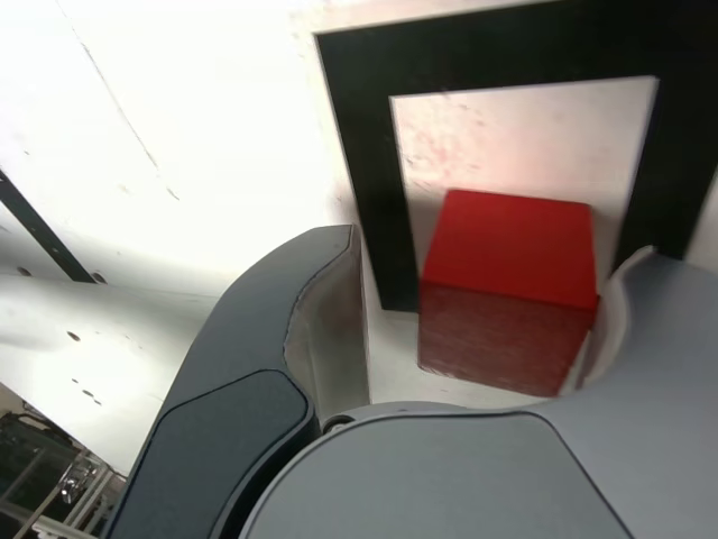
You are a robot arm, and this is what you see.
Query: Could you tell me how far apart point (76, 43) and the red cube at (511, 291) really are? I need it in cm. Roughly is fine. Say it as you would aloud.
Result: fifteen centimetres
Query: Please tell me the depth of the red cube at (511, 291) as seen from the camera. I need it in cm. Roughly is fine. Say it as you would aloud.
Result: ten centimetres
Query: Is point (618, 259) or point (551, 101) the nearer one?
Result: point (551, 101)
